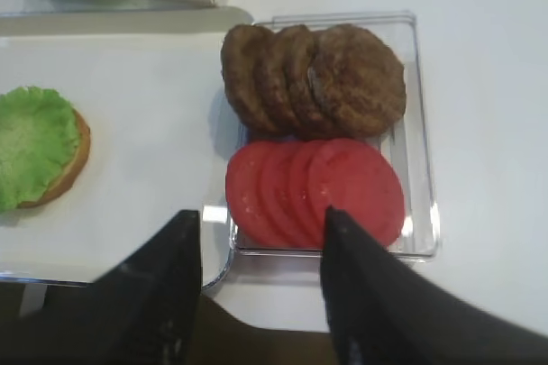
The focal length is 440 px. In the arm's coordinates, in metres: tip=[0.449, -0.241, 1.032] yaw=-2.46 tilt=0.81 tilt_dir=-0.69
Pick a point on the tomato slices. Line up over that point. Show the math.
Tomato slices: at (314, 191)
Where the gripper would land: (319, 303)
Error right in the picture ≈ 0.004 m
Error up in the picture ≈ 0.068 m
Picture right, in the arm's axes = (cos(yaw), sin(yaw)) = (cos(-2.46), sin(-2.46)) = (-0.777, -0.630)
Picture up, in the arm's axes = (-sin(yaw), cos(yaw)) = (0.630, -0.777)
Move = error right × picture right + error up × picture up = 0.004 × (-0.777, -0.630) + 0.068 × (0.630, -0.777) = (0.040, -0.055) m
New position = tip + move = (0.449, -0.241) + (0.040, -0.055) = (0.489, -0.296) m
Distance to move = √(0.040² + (-0.055)²) = 0.068 m
Lined up before moving (within 0.02 m)? 0.068 ≥ 0.02, so no
